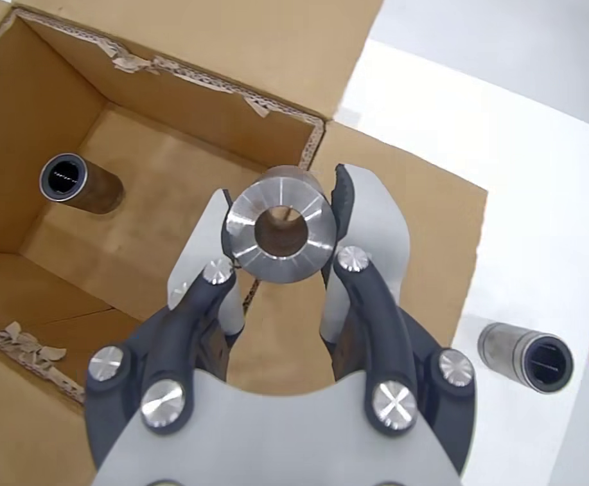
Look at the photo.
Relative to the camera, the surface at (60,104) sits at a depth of 309 millimeters.
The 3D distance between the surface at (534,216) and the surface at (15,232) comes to 609 millimeters.
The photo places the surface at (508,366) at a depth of 294 millimeters.
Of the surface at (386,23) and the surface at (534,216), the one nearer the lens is the surface at (534,216).
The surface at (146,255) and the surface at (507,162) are 447 millimeters apart.
